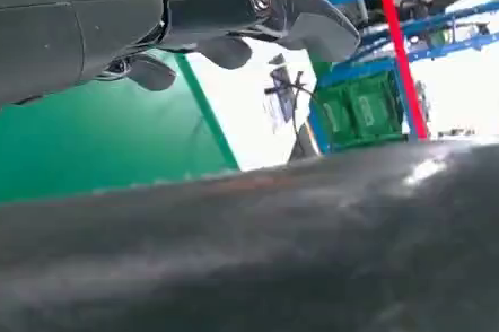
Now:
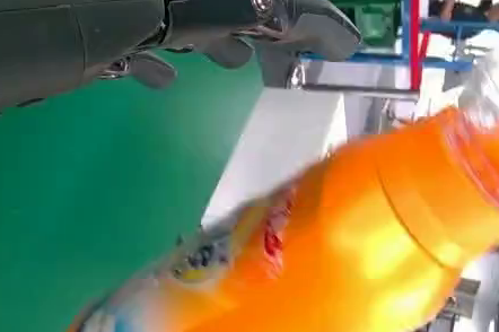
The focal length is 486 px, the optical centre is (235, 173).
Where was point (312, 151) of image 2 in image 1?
out of view
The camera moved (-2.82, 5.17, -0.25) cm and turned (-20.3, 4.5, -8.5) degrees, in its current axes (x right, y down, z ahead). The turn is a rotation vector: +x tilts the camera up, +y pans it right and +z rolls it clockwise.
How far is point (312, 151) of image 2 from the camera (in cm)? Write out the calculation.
Match in image 1: out of view, so can't triangulate
Depth ~ 163.0 cm
